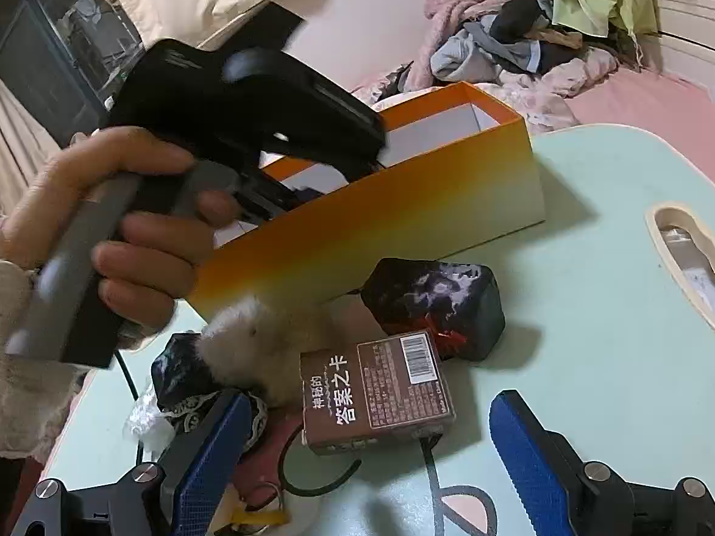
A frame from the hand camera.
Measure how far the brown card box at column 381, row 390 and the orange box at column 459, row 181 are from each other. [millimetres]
115mm

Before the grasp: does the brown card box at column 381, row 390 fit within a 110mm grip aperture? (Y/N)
Y

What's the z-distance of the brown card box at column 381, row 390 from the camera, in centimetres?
14.1cm

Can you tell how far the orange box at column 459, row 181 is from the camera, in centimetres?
18.6cm

